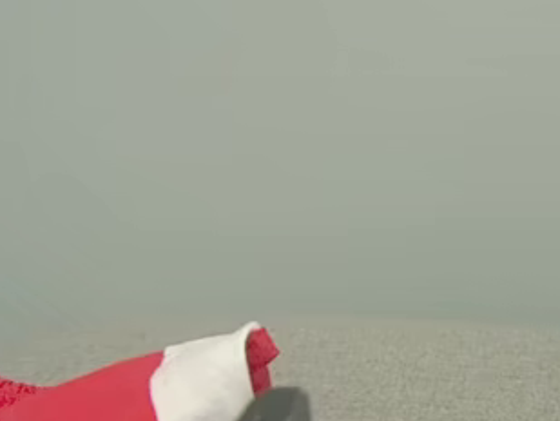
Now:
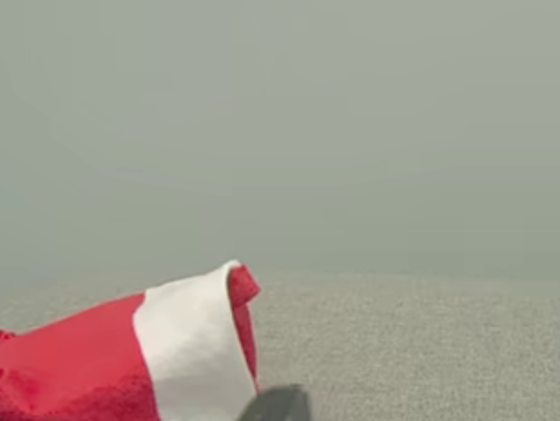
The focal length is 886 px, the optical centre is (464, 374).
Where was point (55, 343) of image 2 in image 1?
[73, 402]
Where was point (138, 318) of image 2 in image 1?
[155, 381]
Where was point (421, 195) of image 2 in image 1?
[446, 232]
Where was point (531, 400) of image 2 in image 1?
out of view
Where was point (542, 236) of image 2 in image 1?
out of view
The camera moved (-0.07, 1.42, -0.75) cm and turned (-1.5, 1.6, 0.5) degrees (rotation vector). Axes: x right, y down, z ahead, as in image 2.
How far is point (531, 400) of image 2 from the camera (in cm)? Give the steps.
Same point in image 1: out of view, so can't triangulate
Depth by eye ≈ 36.8 cm
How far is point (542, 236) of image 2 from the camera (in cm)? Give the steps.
Same point in image 1: out of view, so can't triangulate
Depth by eye ≈ 79.9 cm
